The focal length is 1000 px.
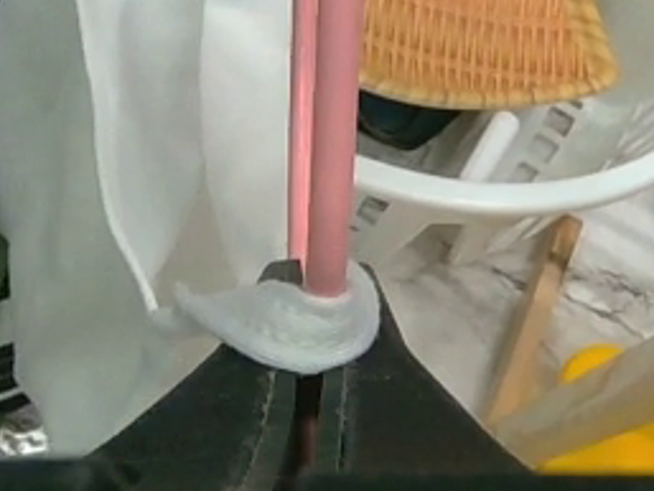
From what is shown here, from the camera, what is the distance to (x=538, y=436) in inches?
15.61

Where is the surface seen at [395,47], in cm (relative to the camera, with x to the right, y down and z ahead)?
(3.4, -9.7, 48.2)

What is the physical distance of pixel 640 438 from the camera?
514mm

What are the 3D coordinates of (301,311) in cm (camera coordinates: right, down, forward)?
(-0.3, 0.8, 12.1)

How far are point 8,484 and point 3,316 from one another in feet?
1.345

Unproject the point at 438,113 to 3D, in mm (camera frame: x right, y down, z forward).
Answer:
(60, -71, 528)

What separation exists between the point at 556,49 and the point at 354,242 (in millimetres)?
141

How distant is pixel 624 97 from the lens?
521 mm

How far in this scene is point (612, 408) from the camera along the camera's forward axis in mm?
332

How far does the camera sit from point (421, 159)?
530mm

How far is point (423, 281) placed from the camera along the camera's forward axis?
52.6cm

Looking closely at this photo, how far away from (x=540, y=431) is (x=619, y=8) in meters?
0.237

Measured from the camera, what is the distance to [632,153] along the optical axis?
1.562 feet

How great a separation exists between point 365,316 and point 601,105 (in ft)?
1.460

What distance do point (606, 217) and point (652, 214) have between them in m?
0.028

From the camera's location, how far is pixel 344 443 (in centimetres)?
8.4

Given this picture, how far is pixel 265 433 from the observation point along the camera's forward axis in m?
0.087
